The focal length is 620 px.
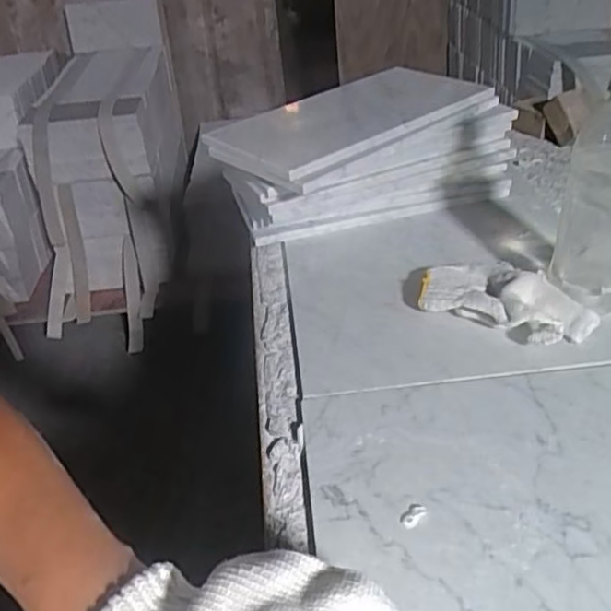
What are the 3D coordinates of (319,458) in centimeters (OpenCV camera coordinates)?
(1.0, 10.8, 43.8)

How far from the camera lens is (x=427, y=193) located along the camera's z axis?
0.729 meters

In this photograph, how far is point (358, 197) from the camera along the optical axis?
2.300 ft

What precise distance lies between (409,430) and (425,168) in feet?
1.169

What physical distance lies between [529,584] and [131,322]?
5.008 ft

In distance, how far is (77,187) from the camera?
1.727 m

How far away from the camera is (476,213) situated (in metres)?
0.719

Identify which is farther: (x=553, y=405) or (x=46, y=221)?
(x=46, y=221)

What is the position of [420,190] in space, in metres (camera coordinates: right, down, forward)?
(0.133, -0.133, 0.721)

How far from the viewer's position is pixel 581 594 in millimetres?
345

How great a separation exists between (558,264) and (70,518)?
44.8 cm

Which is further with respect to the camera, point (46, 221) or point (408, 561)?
point (46, 221)

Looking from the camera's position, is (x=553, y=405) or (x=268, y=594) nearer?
(x=268, y=594)

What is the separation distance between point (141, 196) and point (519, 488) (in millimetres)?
1483

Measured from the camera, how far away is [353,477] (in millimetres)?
422

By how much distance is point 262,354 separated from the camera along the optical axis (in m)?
0.564

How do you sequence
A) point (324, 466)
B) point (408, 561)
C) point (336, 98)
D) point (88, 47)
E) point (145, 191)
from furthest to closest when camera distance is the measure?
1. point (88, 47)
2. point (145, 191)
3. point (336, 98)
4. point (324, 466)
5. point (408, 561)

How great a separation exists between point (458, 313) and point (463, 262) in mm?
85

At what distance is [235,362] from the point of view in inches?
69.12

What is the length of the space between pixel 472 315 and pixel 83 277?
1404 millimetres

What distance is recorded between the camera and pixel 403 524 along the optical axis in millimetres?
389

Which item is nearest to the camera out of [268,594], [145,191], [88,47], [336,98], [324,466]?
[268,594]

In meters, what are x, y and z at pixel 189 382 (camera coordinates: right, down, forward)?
(-0.339, 0.226, 1.808)
